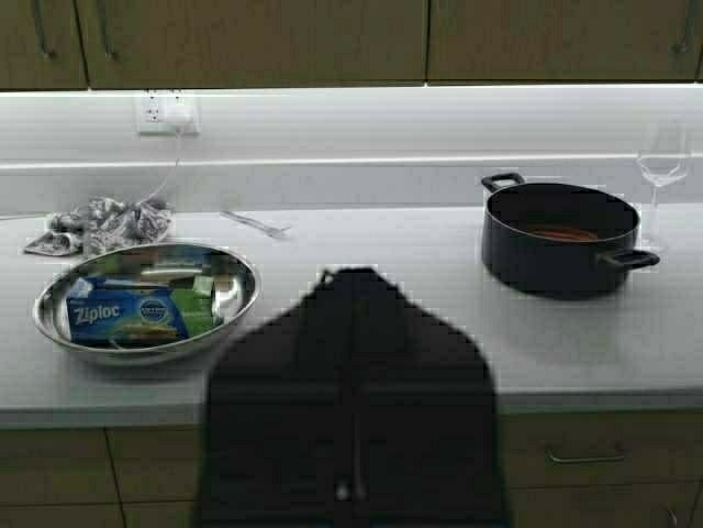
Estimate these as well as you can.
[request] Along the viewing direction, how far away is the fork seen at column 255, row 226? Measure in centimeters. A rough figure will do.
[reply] 118 cm
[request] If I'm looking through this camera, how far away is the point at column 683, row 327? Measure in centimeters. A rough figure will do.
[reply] 89 cm
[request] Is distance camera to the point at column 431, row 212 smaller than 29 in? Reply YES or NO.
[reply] NO
